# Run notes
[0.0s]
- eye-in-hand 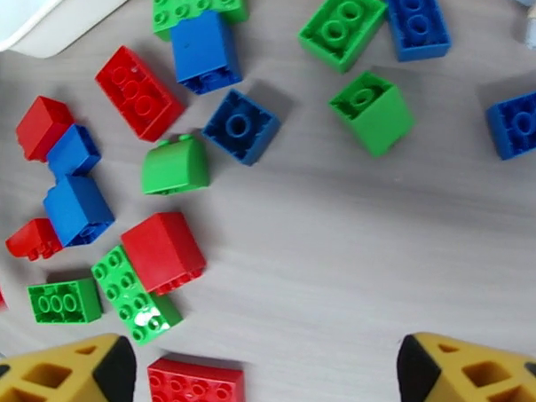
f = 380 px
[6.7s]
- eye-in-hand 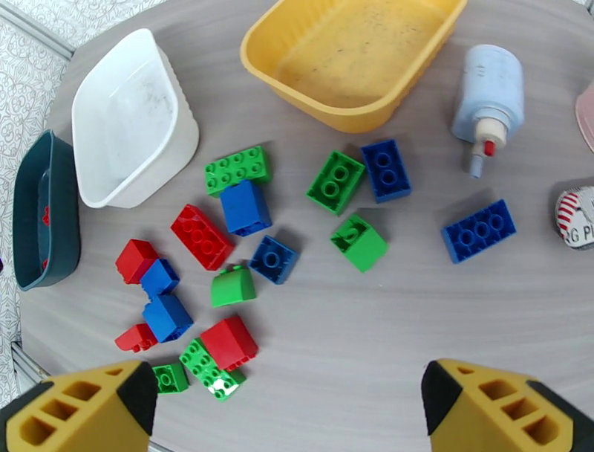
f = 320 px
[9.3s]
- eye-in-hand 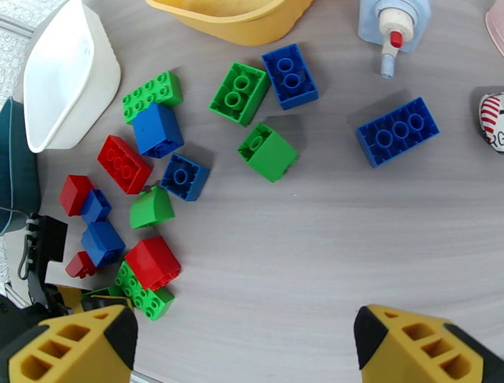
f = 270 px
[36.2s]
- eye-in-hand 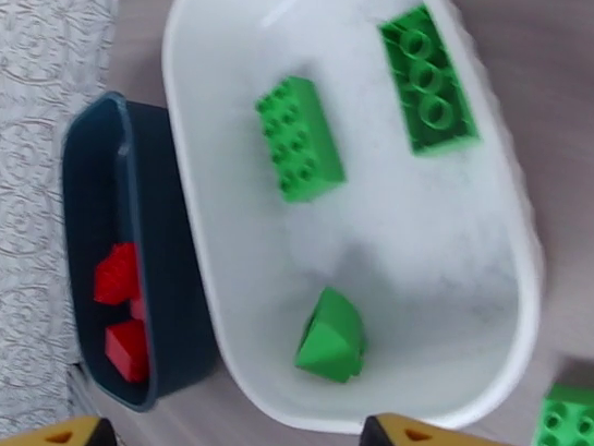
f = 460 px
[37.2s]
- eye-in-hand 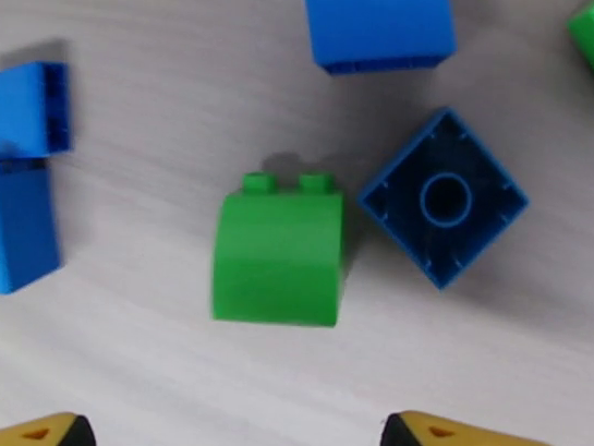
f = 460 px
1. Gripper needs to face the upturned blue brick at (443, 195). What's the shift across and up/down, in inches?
1.8 in right and 1.6 in up.
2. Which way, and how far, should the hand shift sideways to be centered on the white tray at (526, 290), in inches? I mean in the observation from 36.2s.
3.0 in right.
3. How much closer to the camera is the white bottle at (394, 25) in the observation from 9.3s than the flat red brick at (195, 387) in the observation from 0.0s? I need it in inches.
3.1 in.
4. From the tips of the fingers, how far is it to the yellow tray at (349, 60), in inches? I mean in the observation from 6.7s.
12.2 in.
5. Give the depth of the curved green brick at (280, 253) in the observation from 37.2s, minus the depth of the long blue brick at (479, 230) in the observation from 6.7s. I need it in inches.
-4.8 in.
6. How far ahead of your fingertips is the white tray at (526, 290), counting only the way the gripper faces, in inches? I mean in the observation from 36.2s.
1.2 in.
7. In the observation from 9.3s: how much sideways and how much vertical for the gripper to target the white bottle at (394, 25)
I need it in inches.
3.6 in right and 4.9 in up.
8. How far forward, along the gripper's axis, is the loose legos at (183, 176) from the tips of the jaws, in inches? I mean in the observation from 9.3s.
6.0 in.
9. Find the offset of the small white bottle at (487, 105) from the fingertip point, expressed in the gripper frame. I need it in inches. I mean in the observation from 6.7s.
5.4 in right, 3.2 in up and 5.7 in forward.
